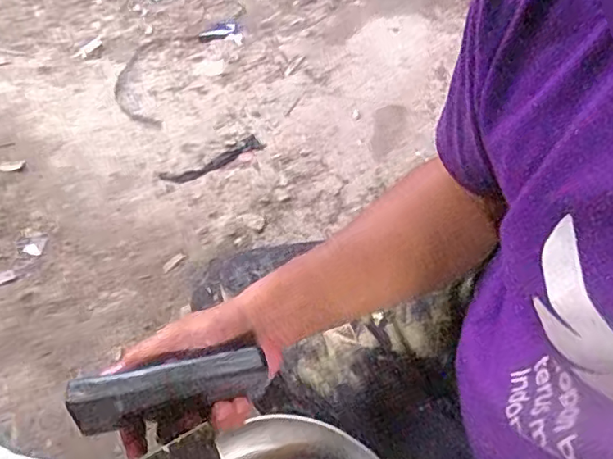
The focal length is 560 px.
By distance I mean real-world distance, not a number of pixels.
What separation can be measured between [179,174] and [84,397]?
0.77 metres

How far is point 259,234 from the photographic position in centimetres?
102.1

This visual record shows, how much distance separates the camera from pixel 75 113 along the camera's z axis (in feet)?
3.98

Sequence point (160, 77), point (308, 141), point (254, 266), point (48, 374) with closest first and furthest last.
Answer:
point (254, 266)
point (48, 374)
point (308, 141)
point (160, 77)

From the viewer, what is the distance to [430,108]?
120.8 centimetres

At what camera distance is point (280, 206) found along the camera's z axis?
3.497 feet

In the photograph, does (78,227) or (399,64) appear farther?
(399,64)

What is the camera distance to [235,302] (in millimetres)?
458

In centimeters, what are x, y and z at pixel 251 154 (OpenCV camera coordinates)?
(-11.3, -15.3, 115.0)

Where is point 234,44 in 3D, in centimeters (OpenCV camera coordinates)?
(-17.8, -45.9, 139.7)

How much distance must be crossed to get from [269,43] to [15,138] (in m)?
0.63

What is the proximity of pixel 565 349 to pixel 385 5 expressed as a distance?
4.502 feet

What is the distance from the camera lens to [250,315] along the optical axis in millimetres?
453

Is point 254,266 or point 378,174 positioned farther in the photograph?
point 378,174

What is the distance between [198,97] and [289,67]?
23.3cm

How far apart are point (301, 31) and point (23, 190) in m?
0.76

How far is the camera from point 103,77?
1.29 m

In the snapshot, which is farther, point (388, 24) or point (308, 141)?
point (388, 24)

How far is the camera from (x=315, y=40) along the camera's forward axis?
4.584 ft

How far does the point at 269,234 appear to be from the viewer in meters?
1.02

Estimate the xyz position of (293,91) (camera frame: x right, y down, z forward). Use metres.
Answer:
(-0.029, -0.315, 1.284)

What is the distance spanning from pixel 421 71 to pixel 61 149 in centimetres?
80.6

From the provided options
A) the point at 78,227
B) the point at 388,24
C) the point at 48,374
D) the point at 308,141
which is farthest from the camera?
the point at 388,24
